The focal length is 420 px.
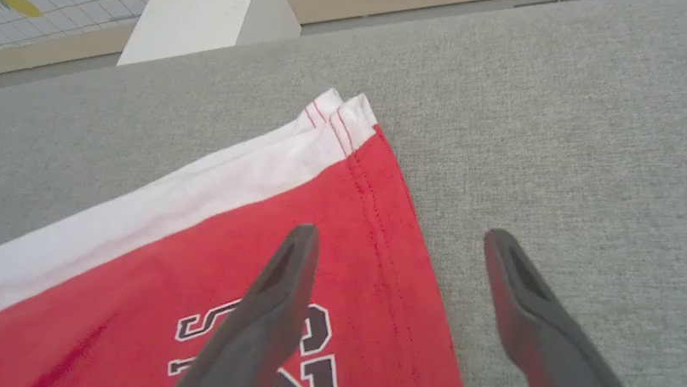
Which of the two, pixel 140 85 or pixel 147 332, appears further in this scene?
pixel 140 85

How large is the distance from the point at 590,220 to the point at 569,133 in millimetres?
39

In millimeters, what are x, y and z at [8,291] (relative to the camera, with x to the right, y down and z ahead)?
(-145, 43, 192)

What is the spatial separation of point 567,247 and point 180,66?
25.1cm

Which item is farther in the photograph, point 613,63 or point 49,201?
point 49,201

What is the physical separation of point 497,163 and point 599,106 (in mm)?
49

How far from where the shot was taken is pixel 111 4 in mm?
873

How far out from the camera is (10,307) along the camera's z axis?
188mm

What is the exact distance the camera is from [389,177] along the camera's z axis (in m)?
0.169

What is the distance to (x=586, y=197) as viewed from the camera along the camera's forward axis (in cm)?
14.4

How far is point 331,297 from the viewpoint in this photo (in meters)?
0.150

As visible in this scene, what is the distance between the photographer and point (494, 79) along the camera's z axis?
7.46 inches

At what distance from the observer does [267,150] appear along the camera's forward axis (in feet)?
0.639

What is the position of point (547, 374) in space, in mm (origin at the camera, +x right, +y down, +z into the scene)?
(35, 31, 68)

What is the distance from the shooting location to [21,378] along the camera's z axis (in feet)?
0.541

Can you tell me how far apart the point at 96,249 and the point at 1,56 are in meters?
1.192

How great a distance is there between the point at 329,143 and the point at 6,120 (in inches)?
10.23

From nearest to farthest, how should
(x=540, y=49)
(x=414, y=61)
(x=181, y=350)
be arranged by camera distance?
(x=181, y=350)
(x=540, y=49)
(x=414, y=61)

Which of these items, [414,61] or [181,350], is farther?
[414,61]

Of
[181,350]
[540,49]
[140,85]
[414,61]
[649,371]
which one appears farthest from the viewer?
[140,85]

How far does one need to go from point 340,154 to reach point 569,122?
0.315ft

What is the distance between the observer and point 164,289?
171mm

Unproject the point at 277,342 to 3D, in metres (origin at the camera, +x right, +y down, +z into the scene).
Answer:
(-0.012, 0.028, 0.080)
